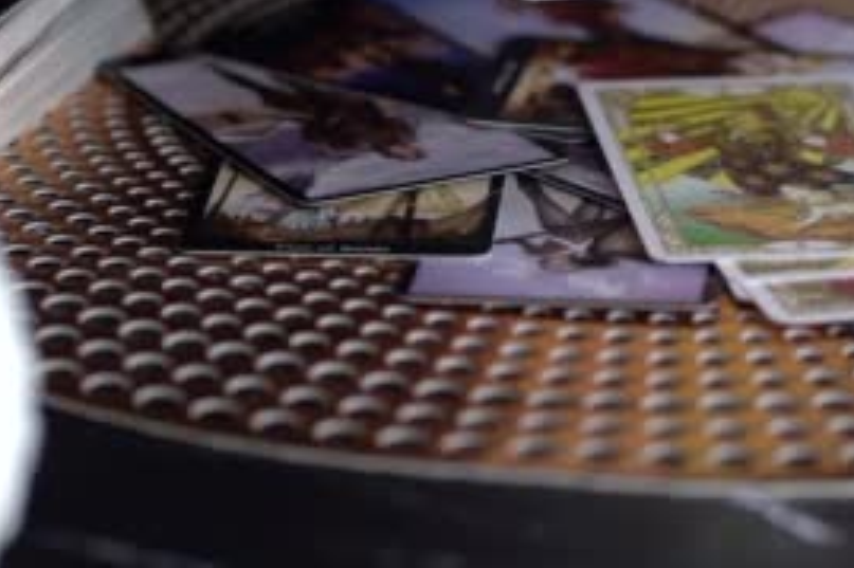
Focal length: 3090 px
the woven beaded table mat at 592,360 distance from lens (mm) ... 686
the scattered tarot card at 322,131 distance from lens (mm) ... 782
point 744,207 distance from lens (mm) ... 735
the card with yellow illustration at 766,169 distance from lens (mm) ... 753
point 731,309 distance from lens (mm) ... 702
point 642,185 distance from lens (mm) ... 746
